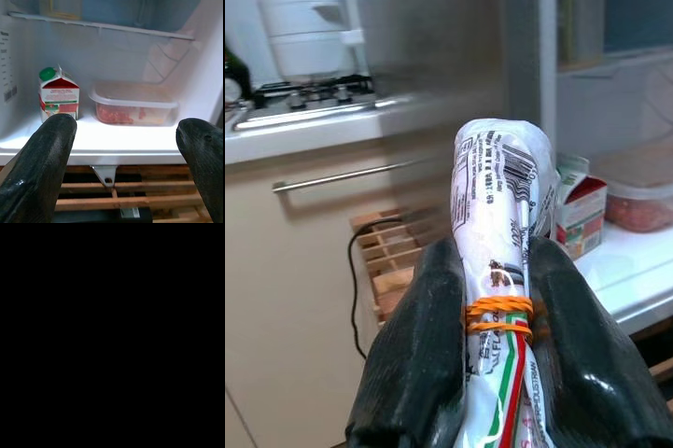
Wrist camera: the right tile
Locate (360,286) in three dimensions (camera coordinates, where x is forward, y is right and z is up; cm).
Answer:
(68.8, -16.0, -11.4)

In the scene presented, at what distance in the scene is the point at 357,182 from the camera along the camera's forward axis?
0.625 metres

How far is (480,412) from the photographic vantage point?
6.3cm

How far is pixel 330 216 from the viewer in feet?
2.062

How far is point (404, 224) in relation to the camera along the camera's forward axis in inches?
23.48

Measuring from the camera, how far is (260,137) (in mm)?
545

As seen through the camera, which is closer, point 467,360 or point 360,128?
point 467,360

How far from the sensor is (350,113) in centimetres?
60.0

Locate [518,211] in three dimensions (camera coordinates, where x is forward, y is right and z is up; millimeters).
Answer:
(89, 16, 3)

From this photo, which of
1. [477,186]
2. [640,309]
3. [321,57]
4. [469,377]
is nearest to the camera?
[469,377]

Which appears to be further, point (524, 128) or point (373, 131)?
point (373, 131)

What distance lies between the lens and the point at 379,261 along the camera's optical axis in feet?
1.666

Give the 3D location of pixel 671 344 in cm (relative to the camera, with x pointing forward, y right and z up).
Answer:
(35.2, 21.2, -11.5)

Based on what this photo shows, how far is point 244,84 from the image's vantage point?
0.863 m

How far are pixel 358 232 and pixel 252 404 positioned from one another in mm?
405

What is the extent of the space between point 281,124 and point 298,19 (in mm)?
380

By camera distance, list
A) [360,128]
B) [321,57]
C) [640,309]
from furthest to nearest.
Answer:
[321,57] → [360,128] → [640,309]

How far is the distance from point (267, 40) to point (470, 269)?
1002 mm

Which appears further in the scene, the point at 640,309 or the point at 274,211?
the point at 274,211

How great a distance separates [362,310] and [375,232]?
0.197 metres

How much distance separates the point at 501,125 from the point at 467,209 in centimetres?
3.1

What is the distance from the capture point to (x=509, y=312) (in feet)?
0.233

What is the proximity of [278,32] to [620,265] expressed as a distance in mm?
835
